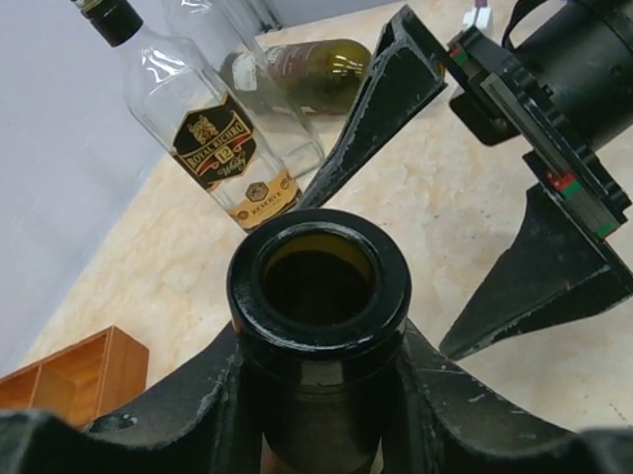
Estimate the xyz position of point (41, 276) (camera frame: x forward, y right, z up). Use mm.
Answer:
(669, -329, -47)

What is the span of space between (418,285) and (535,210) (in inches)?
6.06

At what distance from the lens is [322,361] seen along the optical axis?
8.3 centimetres

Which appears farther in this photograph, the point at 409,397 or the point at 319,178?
the point at 319,178

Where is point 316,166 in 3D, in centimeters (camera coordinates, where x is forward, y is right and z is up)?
(57.7, 0.0, 7.2)

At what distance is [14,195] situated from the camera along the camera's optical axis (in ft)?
2.106

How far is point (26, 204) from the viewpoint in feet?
2.140

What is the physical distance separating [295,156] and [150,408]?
49.4 centimetres

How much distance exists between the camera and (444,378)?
9.4cm

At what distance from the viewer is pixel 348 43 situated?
576 millimetres

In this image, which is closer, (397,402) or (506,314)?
(397,402)

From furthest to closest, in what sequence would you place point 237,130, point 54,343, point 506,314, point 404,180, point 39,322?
1. point 39,322
2. point 54,343
3. point 404,180
4. point 237,130
5. point 506,314

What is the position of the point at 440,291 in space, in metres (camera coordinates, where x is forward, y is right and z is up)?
(0.408, 0.091, -0.040)

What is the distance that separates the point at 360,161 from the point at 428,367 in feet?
0.408

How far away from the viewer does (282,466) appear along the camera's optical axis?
0.121 metres

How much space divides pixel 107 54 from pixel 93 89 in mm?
52

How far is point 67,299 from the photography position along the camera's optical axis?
2.189 feet

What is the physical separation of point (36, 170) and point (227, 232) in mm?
261

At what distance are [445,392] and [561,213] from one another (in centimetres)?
20.3

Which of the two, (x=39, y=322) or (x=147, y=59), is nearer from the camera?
(x=147, y=59)

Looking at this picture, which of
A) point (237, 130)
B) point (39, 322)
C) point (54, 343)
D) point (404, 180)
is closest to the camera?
point (237, 130)

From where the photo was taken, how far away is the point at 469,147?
19.11 inches

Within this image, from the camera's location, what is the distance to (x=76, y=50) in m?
0.691
